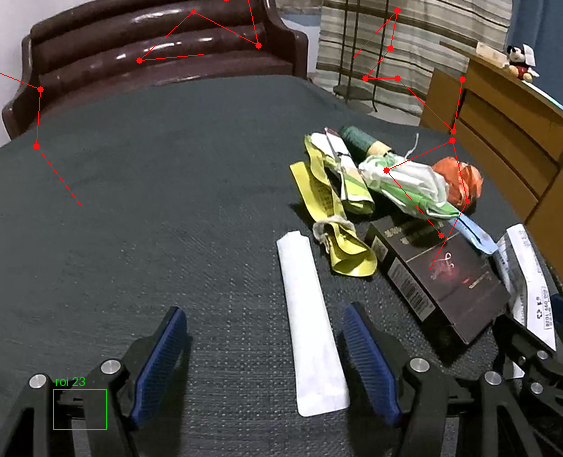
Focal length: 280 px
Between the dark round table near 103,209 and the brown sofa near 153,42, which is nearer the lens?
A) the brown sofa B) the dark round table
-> B
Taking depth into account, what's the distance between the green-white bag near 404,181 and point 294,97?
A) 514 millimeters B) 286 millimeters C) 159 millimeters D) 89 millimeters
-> B
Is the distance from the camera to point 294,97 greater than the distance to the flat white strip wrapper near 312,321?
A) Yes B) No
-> A
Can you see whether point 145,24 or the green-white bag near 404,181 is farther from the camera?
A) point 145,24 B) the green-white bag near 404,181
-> A
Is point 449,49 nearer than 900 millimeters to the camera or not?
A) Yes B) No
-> B
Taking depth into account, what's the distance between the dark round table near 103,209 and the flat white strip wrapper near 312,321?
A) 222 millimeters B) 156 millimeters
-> B
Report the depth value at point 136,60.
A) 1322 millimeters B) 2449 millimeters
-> A
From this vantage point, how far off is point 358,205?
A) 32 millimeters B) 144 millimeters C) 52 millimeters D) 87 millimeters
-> B
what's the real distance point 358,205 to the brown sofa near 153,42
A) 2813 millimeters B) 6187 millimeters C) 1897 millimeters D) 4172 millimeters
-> C
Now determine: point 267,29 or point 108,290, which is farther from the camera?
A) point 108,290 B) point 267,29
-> B
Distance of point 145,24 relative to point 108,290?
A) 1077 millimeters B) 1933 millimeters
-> B
